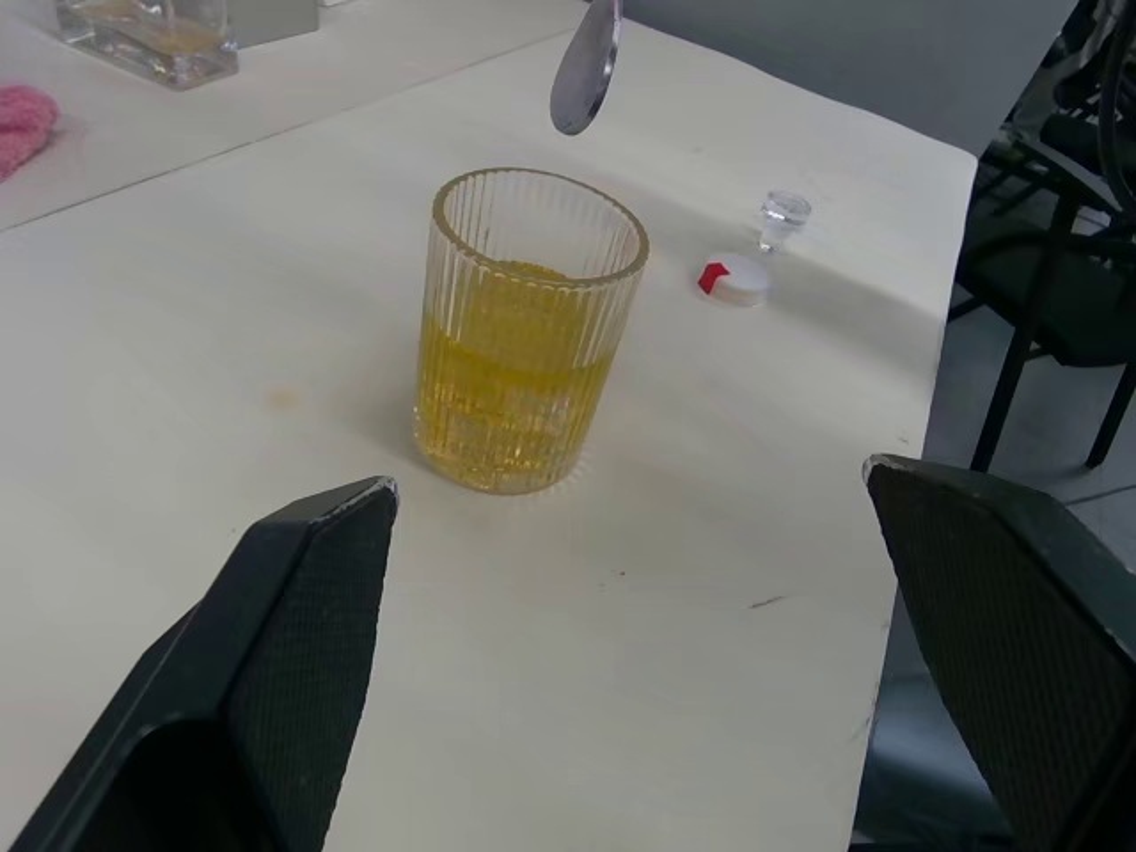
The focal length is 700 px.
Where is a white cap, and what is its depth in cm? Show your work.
Pixel: (735, 279)
Edge pixels: (704, 271), (768, 287)
Apparent size = √((768 − 704)² + (287 − 271)²) = 66 px
Real size ≈ 3.7 cm
Distance from the camera = focal length × real size / apparent size = 700 × 3.7 / 66 = 39.2 cm
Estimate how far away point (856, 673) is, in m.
0.233
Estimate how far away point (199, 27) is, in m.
0.407
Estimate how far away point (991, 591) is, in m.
0.073
